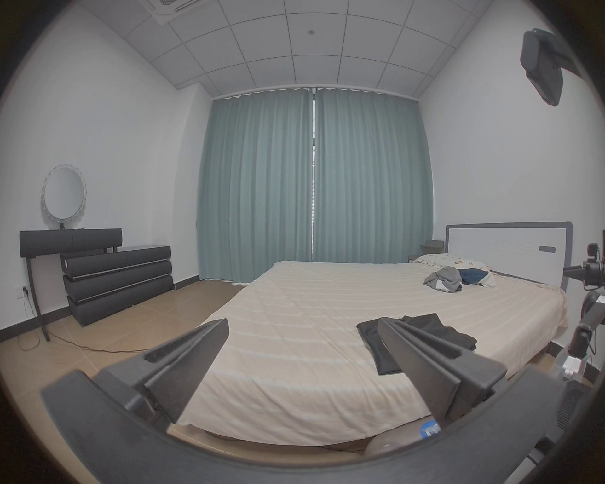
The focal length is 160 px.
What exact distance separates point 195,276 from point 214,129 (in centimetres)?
222.3

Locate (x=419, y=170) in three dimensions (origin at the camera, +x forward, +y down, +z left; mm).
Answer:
(1829, -992, -1620)

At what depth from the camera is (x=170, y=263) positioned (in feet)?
5.398

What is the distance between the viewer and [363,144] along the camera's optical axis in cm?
186.5

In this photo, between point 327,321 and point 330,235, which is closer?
point 327,321

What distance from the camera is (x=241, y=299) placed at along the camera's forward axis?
0.676 meters

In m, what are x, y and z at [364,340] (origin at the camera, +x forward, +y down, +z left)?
(0.411, 0.283, -0.183)

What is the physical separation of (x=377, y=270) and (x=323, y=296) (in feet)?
2.610

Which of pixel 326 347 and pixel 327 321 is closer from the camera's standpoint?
pixel 326 347

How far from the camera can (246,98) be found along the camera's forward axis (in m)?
1.941

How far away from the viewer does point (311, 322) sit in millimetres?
523

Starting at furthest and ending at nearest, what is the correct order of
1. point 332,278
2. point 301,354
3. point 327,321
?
1. point 332,278
2. point 327,321
3. point 301,354

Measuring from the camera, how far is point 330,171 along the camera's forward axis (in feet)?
6.283

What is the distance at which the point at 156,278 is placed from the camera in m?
1.442

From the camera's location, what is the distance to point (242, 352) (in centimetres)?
35.5

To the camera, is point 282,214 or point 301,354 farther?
point 282,214

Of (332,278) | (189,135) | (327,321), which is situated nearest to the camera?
(327,321)

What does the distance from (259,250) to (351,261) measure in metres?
1.154

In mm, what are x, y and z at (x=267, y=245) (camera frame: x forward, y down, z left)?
(2025, 44, 419)

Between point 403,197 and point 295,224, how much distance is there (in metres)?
1.445

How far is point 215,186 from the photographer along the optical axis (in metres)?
2.038

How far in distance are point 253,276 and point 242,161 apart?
1.552m

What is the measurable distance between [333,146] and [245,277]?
2.070 metres
